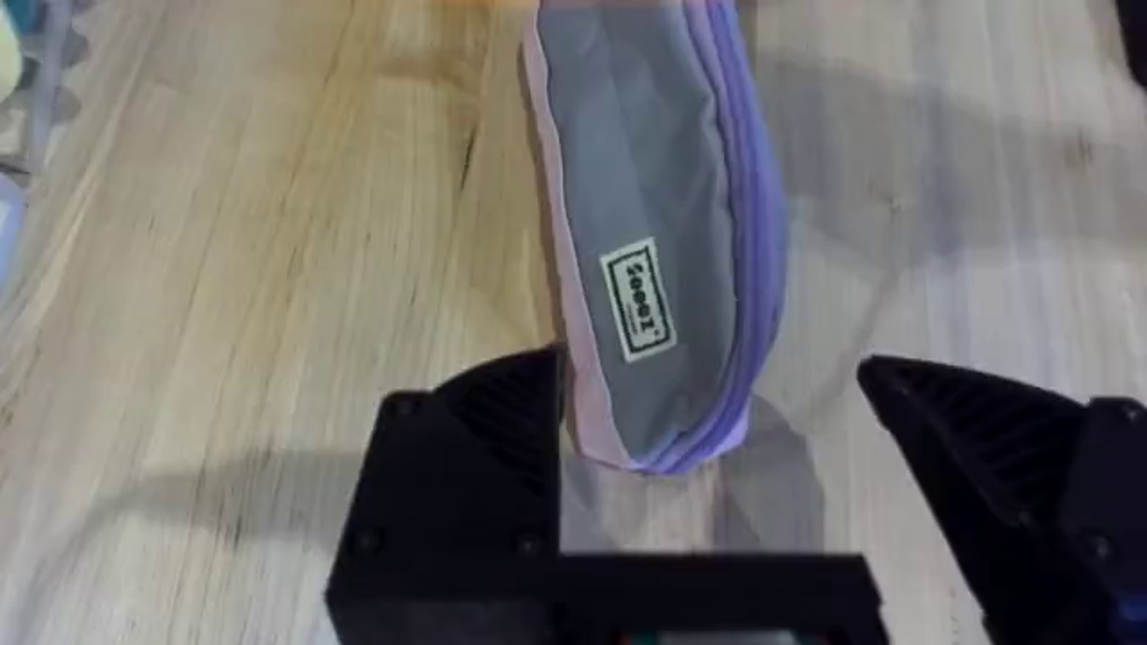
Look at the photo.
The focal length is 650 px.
* **the small grey sewn tag real width (mm):** 19
* **object length the small grey sewn tag (mm):** 38
* **the pouch camera range (mm):** 222
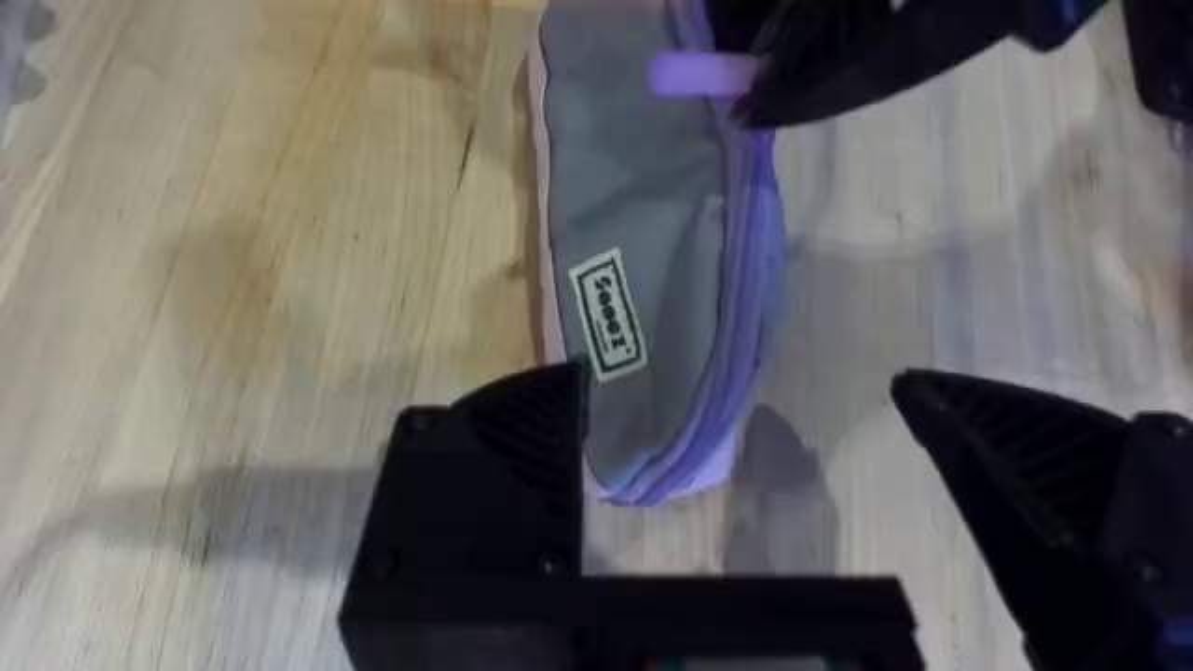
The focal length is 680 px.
* **the small grey sewn tag camera range (mm):** 227
